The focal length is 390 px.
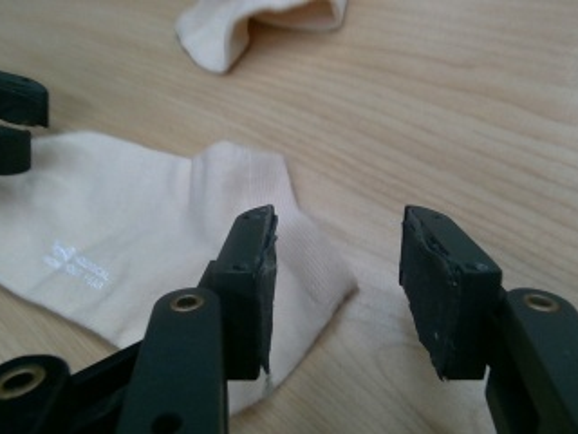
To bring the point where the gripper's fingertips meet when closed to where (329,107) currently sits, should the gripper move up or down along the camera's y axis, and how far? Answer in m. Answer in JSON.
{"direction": "up", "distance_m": 0.056}

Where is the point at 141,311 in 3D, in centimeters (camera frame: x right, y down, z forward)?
(-5.1, 3.3, 13.9)

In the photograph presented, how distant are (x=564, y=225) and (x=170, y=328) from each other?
124 mm

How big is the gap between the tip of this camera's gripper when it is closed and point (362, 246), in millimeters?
28

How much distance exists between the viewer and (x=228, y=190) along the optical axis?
158 mm

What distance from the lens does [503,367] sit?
0.067 m

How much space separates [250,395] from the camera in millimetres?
117

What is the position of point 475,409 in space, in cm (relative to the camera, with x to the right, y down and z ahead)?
(5.0, 5.1, 10.2)

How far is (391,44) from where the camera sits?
0.632ft

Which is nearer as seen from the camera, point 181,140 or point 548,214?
point 548,214

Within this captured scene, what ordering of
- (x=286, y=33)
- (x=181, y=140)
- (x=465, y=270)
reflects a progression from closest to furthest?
(x=465, y=270) < (x=181, y=140) < (x=286, y=33)

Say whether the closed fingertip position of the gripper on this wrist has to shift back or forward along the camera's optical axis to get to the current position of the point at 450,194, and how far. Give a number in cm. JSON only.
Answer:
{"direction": "forward", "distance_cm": 2.7}

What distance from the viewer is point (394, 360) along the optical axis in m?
0.113

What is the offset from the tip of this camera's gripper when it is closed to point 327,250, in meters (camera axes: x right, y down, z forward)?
(-0.001, 0.005, 0.024)

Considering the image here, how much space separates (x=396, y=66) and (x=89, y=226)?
157 mm

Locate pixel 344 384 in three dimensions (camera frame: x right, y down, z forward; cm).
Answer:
(1.6, 4.9, 11.4)

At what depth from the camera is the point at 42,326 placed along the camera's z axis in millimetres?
152

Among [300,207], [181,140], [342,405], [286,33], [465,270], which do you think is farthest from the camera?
[286,33]

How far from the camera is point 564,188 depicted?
0.129m

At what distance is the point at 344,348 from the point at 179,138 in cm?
12.8

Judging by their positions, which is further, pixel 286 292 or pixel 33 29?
pixel 33 29

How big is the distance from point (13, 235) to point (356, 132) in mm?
160

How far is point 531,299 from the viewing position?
67 mm

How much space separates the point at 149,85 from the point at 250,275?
0.190m

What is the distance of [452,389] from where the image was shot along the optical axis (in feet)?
0.346

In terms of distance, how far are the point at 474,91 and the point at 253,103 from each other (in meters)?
0.101

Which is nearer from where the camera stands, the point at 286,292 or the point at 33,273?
the point at 286,292
